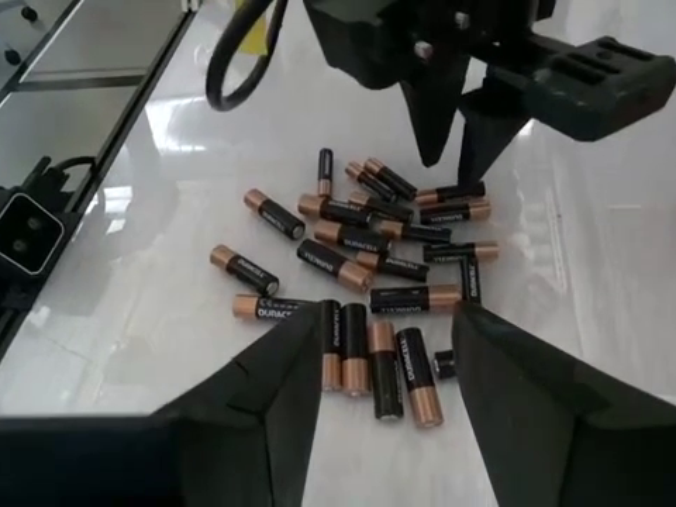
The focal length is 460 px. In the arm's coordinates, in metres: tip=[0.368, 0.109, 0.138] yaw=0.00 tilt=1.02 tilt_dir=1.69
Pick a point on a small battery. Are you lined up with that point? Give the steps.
Small battery: at (355, 366)
Spot straight below the gripper: (420, 457)
Error right in the image ≈ -0.028 m
Error up in the image ≈ 0.041 m
Image right, in the arm's axes = (cos(yaw), sin(yaw)) = (cos(0.00), sin(0.00)) = (1.000, 0.000)
Image up, in the arm's axes = (-sin(yaw), cos(yaw)) = (0.000, 1.000)
Move = error right × image right + error up × image up = -0.028 × (1.000, 0.000) + 0.041 × (0.000, 1.000) = (-0.028, 0.041) m
New position = tip + move = (0.368, 0.109) + (-0.028, 0.041) = (0.340, 0.150) m
Length of the move = √((-0.028)² + 0.041²) = 0.050 m
Lined up (within 0.02 m)? 0.050 ≥ 0.02, so no
